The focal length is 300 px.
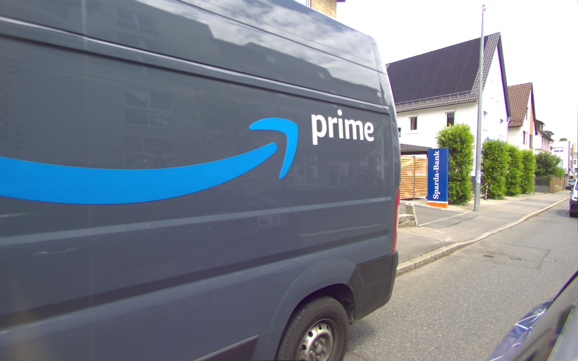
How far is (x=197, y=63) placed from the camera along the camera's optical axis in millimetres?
1373

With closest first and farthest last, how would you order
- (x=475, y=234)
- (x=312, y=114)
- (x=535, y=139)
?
1. (x=312, y=114)
2. (x=475, y=234)
3. (x=535, y=139)

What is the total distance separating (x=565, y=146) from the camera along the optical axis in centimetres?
7689

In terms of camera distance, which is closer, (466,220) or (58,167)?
(58,167)

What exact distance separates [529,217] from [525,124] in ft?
98.8

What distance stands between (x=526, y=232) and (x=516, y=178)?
16.5 metres

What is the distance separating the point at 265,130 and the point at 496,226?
9.89m

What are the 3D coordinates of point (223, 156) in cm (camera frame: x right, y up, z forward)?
(-31, 10, 150)

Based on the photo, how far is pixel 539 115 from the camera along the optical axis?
38498mm

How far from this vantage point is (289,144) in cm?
183

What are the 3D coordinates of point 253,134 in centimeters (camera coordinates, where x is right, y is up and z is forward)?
(-17, 23, 166)

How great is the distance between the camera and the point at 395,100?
2547mm

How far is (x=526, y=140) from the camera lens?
34.0 meters

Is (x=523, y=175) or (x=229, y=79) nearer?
(x=229, y=79)

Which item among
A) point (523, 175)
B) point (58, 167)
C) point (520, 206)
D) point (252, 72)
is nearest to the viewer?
point (58, 167)

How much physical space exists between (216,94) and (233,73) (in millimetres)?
147

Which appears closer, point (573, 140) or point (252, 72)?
point (252, 72)

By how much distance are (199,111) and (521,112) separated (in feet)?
142

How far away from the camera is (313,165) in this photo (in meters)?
1.91

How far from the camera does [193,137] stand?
139cm

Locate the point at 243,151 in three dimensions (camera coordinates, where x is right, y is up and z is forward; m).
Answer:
(-0.22, 0.14, 1.63)

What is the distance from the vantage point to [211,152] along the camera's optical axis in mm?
1452

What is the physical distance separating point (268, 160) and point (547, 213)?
16.0 meters
